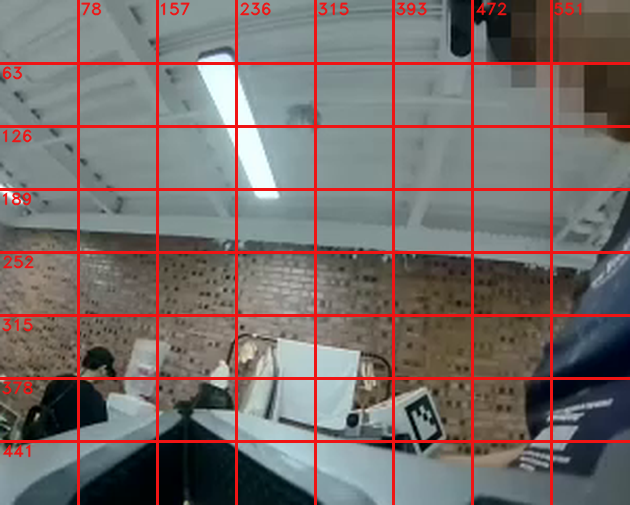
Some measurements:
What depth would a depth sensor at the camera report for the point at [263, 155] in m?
From the viewpoint of this photo, the point at [263, 155] is 1.89 metres away.
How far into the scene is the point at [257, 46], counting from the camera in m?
The scene depth at the point at [257, 46] is 1.68 metres.
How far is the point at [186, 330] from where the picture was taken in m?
Looking through the camera, the point at [186, 330] is about 2.52 metres away.
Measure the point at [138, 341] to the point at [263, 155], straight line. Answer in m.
The segment joining the point at [138, 341] and the point at [263, 155] has a length of 1.78 metres.
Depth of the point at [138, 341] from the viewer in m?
In this image, the depth of the point at [138, 341] is roughly 2.25 metres.
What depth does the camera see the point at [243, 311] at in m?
In camera coordinates, the point at [243, 311] has a depth of 2.58 metres.
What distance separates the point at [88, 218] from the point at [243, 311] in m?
The distance separating the point at [88, 218] and the point at [243, 311] is roughly 2.42 metres.
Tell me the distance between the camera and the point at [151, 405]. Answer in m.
The z-distance from the camera to the point at [151, 405] is 2.14 metres.
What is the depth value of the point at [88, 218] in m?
The range from the camera to the point at [88, 218] is 3.18 metres.
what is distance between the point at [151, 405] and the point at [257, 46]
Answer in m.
The segment joining the point at [151, 405] and the point at [257, 46] has a length of 2.70 metres.
